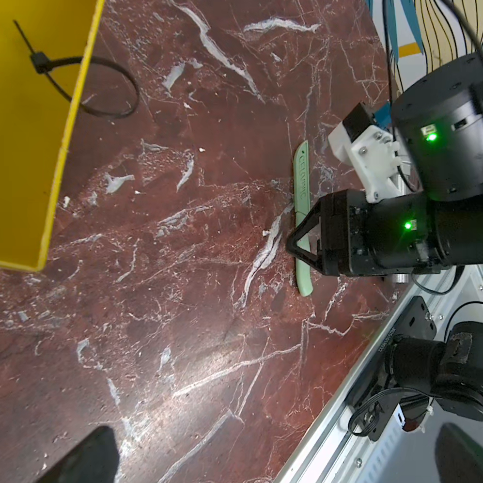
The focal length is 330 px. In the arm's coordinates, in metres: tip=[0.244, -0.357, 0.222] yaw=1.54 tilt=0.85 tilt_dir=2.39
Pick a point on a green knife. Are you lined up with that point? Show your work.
Green knife: pixel (303, 195)
Where the gripper would land if lowered vertically: (119, 351)
Gap right in the picture: about 0.187 m
Gap up in the picture: about 0.151 m
Picture right, in the arm's axes = (cos(yaw), sin(yaw)) = (cos(1.54), sin(1.54)) = (0.031, 1.000)
Picture up, in the arm's axes = (-sin(yaw), cos(yaw)) = (-1.000, 0.031)
Move = gap right * picture right + gap up * picture up = 0.187 * (0.031, 1.000) + 0.151 * (-1.000, 0.031) = (-0.145, 0.192) m
Goal = tip + move = (0.244, -0.357) + (-0.145, 0.192) = (0.099, -0.165) m
Length of the move = sqrt((-0.145)^2 + 0.192^2) = 0.241 m
Lined up (within 0.02 m)? 0.241 >= 0.02, so no
